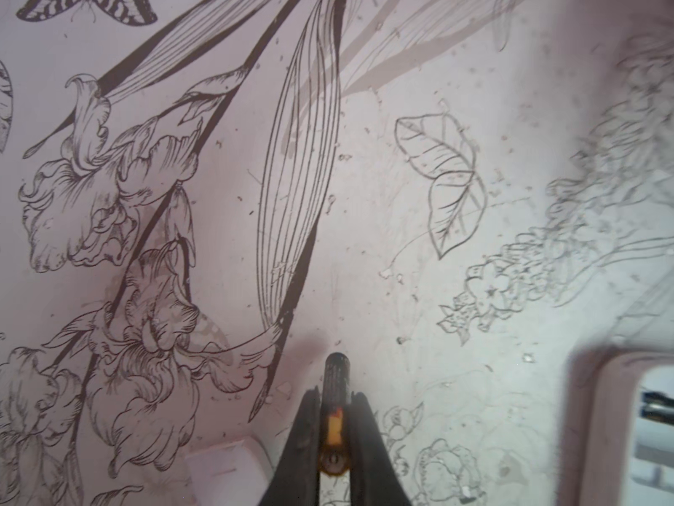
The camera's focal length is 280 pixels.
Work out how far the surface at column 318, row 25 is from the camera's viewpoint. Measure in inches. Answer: 5.8 inches.
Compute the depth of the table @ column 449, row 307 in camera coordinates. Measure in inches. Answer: 5.2 inches.
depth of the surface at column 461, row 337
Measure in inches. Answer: 5.1 inches.
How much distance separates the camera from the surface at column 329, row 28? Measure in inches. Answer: 5.7 inches.
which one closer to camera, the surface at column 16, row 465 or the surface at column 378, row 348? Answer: The surface at column 378, row 348.
